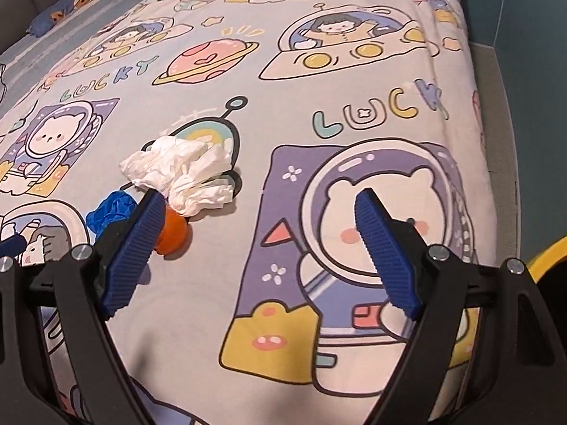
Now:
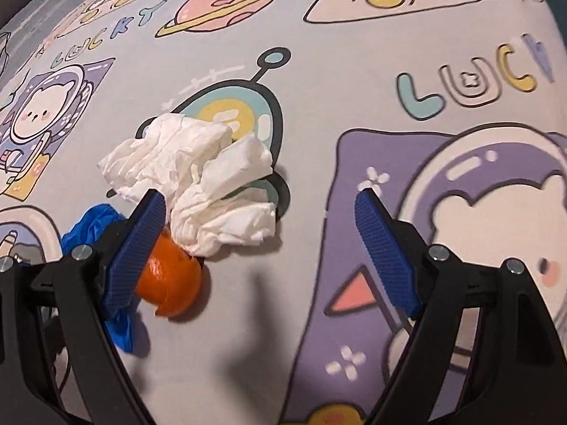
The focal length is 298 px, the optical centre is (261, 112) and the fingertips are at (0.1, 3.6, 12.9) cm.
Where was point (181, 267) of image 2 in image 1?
[174, 222]
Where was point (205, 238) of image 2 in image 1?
[190, 204]
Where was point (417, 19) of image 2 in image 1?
[336, 75]
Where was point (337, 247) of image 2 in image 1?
[269, 209]
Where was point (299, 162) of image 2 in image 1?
[248, 164]
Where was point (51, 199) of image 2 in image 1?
[73, 195]
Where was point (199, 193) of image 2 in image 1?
[187, 178]
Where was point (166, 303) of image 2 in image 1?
[163, 244]
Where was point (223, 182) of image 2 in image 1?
[203, 169]
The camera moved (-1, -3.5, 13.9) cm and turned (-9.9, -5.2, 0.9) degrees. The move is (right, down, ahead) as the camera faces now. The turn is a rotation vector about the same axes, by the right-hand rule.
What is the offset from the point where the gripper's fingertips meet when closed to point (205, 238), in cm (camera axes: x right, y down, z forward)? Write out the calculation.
In image 1: (190, 204)
Lens distortion: small
With the camera's turn undone = (190, 204) rotated by (9.9, 5.2, -0.9) degrees = (221, 150)
Shift in y = 150 - 238 = -88 px
Pixels from centre = 150 - 112 = 38 px
Depth = (focal length * move down - pixels from centre * move ahead) / shift = (298 * (-3.5) - 38 * 13.9) / (-88) = (-1043 - 528.2) / (-88) = -1571.2 / (-88) = 17.9 cm
Right of the camera ≈ -3.7 cm
Down from the camera ≈ 8.2 cm
From the fingertips = (right, down, depth) - fingertips = (-3.7, 8.2, 17.9) - (0.1, 3.6, 12.9) = (-3.8, 4.6, 5.0) cm
Is that point where the fingertips would close? no
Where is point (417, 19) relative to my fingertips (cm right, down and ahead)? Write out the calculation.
In image 1: (336, 75)
Lens distortion: too large to triangulate
Estimated depth ≈ 25.8 cm
Right of the camera ≈ 15.7 cm
Down from the camera ≈ -9.4 cm
From the fingertips = (right, down, depth) - fingertips = (15.7, -9.4, 25.8) - (0.1, 3.6, 12.9) = (15.6, -13.0, 12.9) cm
Is that point where the fingertips would close? no
